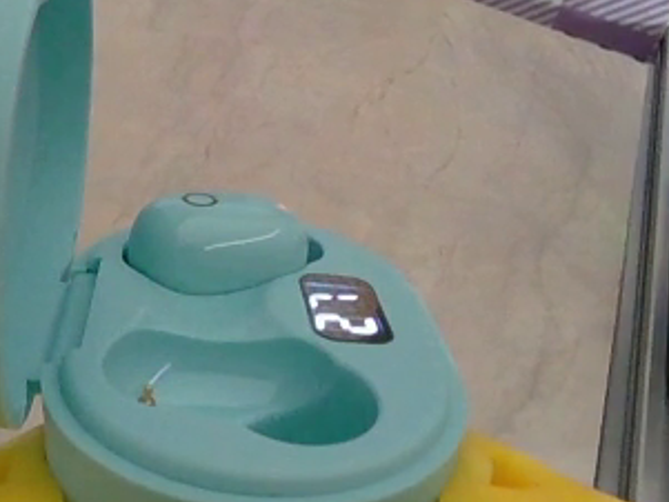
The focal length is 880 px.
Quick one: depth of pixel (190, 405)? Report lengths in cm. Use a full sentence.
In camera coordinates, pixel (190, 405) has a depth of 8.3cm.
How far into the scene is pixel (587, 105), counting from the camera? Report lengths in cm. Use a full sentence.
Relative to the camera, pixel (587, 105) sits at a depth of 64.3cm.
Estimate the true distance between pixel (190, 405) and pixel (490, 307). Report lengths in cm. Use a full sentence.
The actual distance between pixel (190, 405) and pixel (490, 307) is close to 40.3cm.
How far does the camera sit from pixel (490, 307)? Report lengths in cm. Use a full sentence.
The camera sees pixel (490, 307) at a depth of 47.4cm.
Tell me which of pixel (281, 249) and pixel (390, 116) sits nearer to the lens. Use a full sentence.
Weighing pixel (281, 249) against pixel (390, 116) for camera distance, the nearer is pixel (281, 249).
From this vantage point, how far off is pixel (472, 109)? Report lengths in cm. Use a full sentence.
In this image, the depth of pixel (472, 109) is roughly 60.5cm.
How far into the scene is pixel (496, 112), counting from the camera? Report lengths in cm. Use a full sentence.
The distance between the lens and pixel (496, 112) is 60.9cm.
